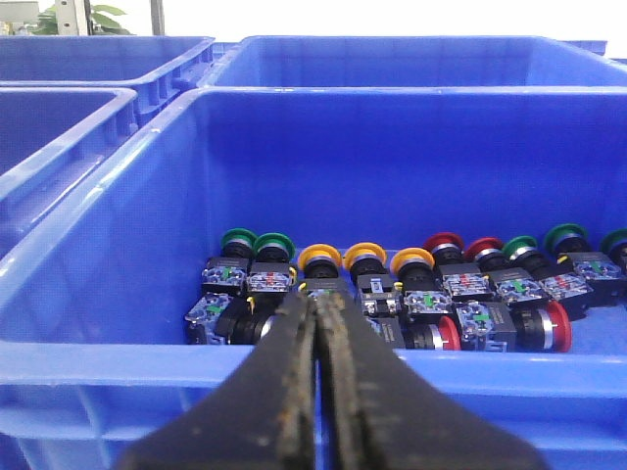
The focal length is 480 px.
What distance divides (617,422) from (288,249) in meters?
0.303

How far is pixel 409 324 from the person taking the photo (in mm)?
345

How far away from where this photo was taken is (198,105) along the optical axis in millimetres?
388

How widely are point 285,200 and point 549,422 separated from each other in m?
0.312

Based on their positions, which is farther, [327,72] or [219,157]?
[327,72]

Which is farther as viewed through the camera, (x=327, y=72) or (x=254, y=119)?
(x=327, y=72)

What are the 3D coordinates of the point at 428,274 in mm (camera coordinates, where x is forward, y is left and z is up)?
(385, -91, -47)

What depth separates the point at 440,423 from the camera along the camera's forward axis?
0.061 metres

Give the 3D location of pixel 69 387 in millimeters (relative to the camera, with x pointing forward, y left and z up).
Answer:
(140, 70, -49)

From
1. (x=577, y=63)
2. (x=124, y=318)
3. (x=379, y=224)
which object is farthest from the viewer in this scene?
(x=577, y=63)

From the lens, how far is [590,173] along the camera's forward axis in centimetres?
42.2

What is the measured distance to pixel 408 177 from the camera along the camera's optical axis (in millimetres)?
425

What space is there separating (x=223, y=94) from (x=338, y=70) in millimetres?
328

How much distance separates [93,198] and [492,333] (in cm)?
26.6

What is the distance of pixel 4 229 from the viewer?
239 millimetres

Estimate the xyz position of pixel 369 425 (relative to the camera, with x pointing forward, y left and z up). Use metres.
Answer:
(0.060, -0.007, -0.026)

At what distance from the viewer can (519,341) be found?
344 mm

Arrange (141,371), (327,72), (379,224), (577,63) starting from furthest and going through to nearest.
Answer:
(327,72) > (577,63) > (379,224) > (141,371)

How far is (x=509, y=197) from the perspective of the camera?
432mm

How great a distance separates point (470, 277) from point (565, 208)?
4.94 inches

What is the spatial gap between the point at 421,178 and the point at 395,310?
0.434 ft

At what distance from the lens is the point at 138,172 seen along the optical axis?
0.900 feet

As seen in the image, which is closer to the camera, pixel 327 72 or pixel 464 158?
pixel 464 158
